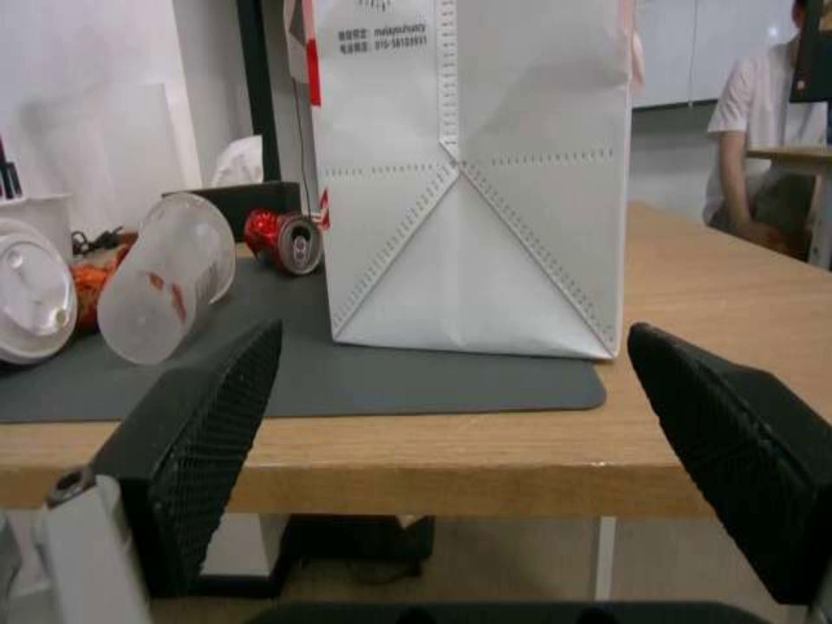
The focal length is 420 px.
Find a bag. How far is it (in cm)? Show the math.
Pixel: (472, 118)
Endpoints: (318, 179), (626, 179)
Size in the image = 626 − 318 = 308 px
Physical size ≈ 19.0 cm
Depth = focal length × physical size ÷ size in the image = 420 × 19.0 ÷ 308 = 25.9 cm
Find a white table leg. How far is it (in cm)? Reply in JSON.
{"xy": [605, 538], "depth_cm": 83.7}
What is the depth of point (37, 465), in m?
0.216
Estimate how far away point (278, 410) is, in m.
0.231
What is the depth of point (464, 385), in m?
0.236
